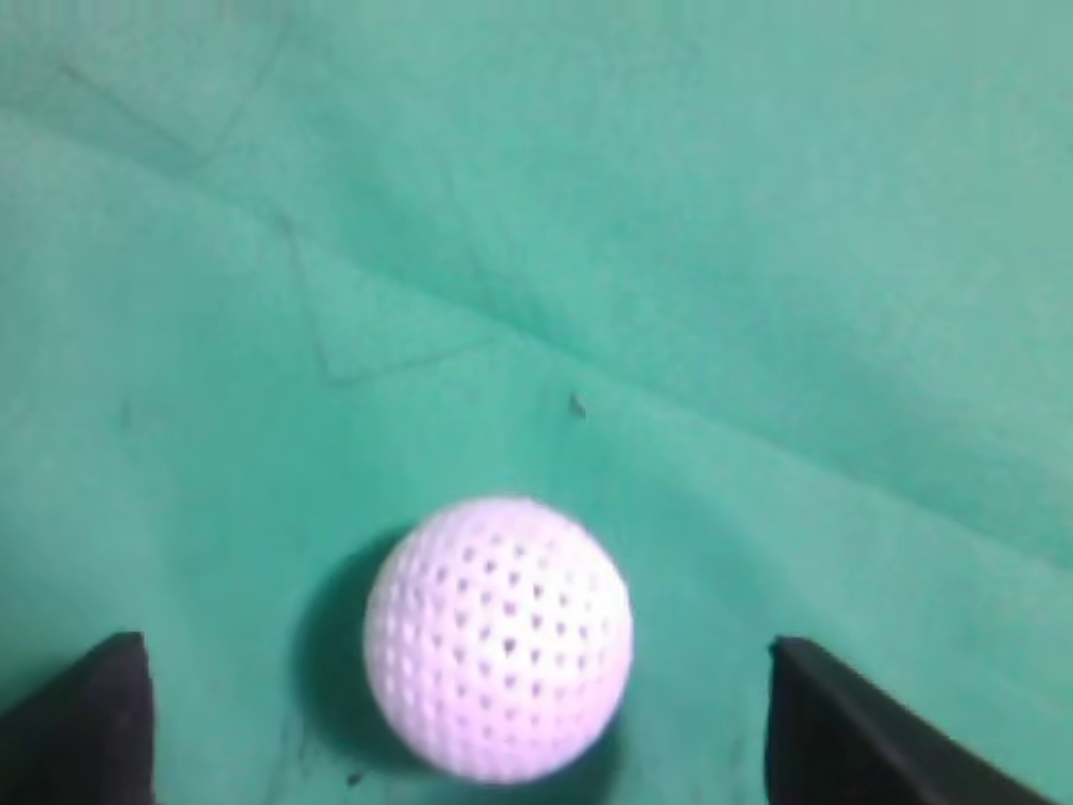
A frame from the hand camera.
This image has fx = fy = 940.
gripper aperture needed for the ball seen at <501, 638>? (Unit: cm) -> 4.2
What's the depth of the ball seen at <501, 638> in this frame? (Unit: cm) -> 13.7
